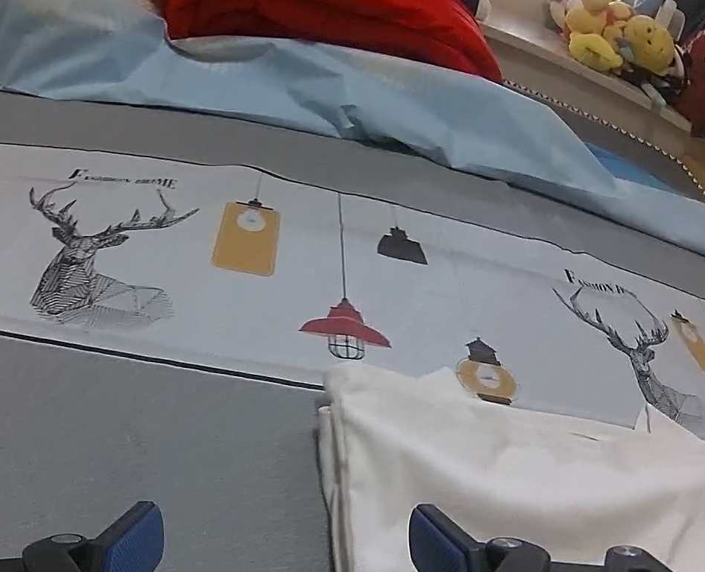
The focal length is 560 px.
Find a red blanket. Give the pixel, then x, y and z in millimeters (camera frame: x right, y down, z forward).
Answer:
(325, 7), at (-31, -438, 793)

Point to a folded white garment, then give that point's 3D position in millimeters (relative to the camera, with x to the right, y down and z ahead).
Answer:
(542, 491), at (142, 144, 369)

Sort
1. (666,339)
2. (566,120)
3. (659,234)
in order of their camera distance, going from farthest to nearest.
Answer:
(566,120)
(659,234)
(666,339)

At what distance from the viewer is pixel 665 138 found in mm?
1475

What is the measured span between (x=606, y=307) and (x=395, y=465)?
453 millimetres

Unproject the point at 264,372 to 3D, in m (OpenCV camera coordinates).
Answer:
(-0.069, 0.067, 0.429)

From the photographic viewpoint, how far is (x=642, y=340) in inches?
25.35

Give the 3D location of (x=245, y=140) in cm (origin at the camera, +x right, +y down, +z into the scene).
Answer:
(-14.2, -20.4, 74.2)

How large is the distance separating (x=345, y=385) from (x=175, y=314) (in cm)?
16.4

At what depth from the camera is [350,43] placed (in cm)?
83.4

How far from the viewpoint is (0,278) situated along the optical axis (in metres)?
0.43

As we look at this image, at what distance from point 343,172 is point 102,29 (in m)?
0.44

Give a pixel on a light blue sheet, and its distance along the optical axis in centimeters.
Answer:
(274, 81), 82.8 centimeters

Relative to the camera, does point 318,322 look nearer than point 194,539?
No

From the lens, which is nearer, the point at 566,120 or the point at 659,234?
the point at 659,234

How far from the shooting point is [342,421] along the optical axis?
368 mm

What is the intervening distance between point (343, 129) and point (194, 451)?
1.928ft

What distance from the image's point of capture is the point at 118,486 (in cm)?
31.8

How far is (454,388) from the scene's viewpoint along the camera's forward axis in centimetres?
45.9

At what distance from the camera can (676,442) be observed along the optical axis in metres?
0.50
